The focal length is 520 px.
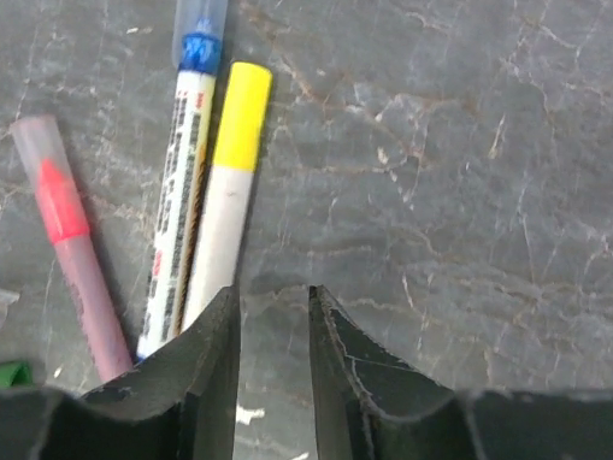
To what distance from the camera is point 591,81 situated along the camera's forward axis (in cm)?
15.4

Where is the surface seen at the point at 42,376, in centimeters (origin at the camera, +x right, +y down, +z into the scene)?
(-8.8, 4.9, 16.8)

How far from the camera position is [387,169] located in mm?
158

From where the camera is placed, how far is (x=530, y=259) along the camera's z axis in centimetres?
15.7

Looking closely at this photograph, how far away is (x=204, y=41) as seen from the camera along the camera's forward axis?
0.15m

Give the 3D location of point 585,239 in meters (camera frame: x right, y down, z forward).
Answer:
(0.082, 0.003, 0.156)

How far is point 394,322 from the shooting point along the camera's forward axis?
16.1 centimetres

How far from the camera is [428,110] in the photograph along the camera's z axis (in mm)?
156

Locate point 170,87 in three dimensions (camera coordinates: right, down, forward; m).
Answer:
(-0.042, -0.044, 0.160)

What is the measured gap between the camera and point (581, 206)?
0.16 meters

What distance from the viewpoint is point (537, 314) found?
0.16 m

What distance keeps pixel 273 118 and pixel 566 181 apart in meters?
0.09

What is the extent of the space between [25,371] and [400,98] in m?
0.15

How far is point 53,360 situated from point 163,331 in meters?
0.04

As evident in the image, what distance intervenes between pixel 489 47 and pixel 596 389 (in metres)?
0.11

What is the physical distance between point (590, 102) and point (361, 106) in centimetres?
6.5

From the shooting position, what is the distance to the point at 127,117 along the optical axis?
0.530 feet

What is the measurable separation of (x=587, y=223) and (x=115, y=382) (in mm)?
138
